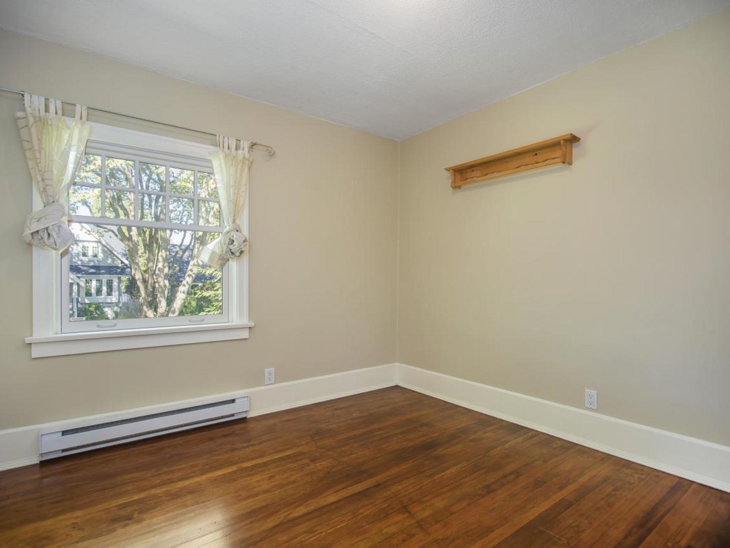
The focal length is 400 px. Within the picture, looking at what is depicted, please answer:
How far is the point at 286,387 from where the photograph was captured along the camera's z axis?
3.58 metres

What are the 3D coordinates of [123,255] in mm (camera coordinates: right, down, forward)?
(-1781, -134, 2893)

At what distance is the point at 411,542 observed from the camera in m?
1.76

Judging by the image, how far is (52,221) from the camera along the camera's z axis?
248 centimetres

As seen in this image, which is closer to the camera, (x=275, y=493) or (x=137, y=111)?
(x=275, y=493)

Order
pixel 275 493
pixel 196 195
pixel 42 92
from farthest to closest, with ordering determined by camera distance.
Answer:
pixel 196 195 > pixel 42 92 > pixel 275 493

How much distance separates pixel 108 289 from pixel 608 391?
3.59 metres

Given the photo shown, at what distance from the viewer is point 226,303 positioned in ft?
11.0

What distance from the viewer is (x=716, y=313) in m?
2.31

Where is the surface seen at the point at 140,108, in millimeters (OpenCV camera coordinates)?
(-1649, -1214, 2878)

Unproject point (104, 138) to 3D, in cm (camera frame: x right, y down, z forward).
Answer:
(-184, -96, 278)

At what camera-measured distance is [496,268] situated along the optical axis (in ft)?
11.3

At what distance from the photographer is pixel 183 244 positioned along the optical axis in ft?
10.3

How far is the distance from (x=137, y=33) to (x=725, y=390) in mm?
4112

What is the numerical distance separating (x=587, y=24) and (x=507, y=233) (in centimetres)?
152

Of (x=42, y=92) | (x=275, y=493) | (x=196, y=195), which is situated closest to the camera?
(x=275, y=493)

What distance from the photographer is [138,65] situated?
112 inches

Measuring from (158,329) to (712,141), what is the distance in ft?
12.5

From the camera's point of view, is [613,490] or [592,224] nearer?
[613,490]

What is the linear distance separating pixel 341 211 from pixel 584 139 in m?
2.17

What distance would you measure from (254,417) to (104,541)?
1.61 meters

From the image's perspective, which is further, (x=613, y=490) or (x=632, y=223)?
(x=632, y=223)

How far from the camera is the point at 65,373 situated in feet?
8.57
